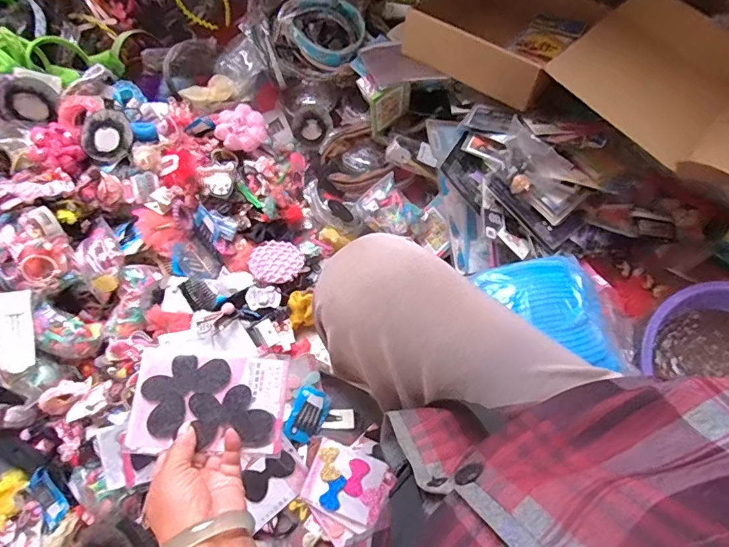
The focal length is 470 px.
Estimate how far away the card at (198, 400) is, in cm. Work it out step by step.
Endpoints: (132, 403), (285, 402)
Physical size ≈ 14.8 cm
Size in pixels = √((285 − 132)² + (403 − 402)²) = 153 px
Distance = focal length × physical size ÷ size in pixels = 470 × 14.8 ÷ 153 = 45.5 cm
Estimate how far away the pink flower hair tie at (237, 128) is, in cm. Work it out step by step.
Endpoints: (213, 131), (268, 131)
Physical size ≈ 10.8 cm
Size in pixels = 268 − 213 = 55 px
Distance = focal length × physical size ÷ size in pixels = 470 × 10.8 ÷ 55 = 92.3 cm
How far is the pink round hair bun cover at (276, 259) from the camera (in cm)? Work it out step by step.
Endpoints: (247, 261), (305, 261)
Physical size ≈ 10.6 cm
Size in pixels = 305 − 247 = 58 px
Distance = focal length × physical size ÷ size in pixels = 470 × 10.6 ÷ 58 = 85.9 cm
